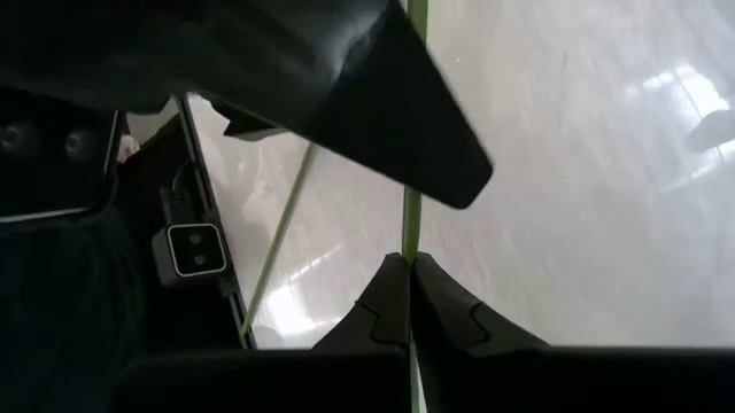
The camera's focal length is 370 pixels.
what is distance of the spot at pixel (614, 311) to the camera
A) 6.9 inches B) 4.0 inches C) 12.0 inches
A)
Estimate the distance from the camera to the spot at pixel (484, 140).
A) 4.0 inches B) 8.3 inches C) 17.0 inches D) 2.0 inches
B)
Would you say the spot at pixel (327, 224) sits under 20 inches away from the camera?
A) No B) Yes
B)
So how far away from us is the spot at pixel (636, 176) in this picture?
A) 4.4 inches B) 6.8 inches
B)
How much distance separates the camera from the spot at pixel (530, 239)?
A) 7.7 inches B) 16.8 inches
A)
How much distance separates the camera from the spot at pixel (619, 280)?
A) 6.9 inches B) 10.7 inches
A)
